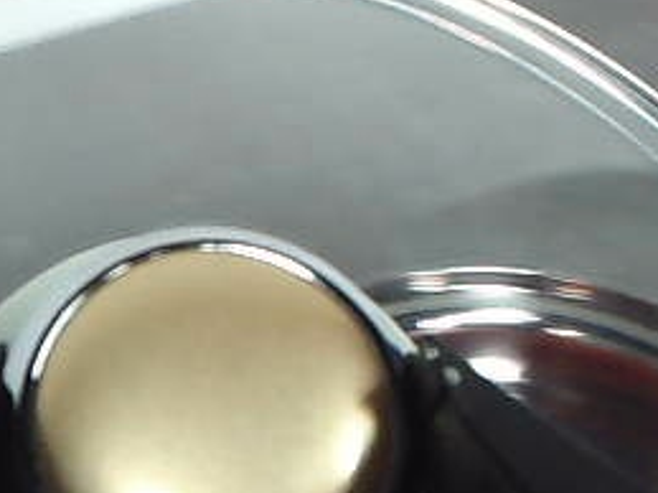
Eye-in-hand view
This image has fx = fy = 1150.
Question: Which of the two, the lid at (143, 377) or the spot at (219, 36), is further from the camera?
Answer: The spot at (219, 36) is deeper.

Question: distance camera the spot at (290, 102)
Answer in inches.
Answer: 28.5 inches, roughly.

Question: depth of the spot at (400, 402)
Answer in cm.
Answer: It's about 12.1 centimeters away.

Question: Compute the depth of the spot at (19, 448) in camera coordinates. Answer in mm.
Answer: The camera is 111 millimeters from the spot at (19, 448).

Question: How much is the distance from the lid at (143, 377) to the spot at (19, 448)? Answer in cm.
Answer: It comes to 1.4 centimeters.

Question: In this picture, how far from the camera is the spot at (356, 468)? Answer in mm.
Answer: The depth is 114 millimeters.

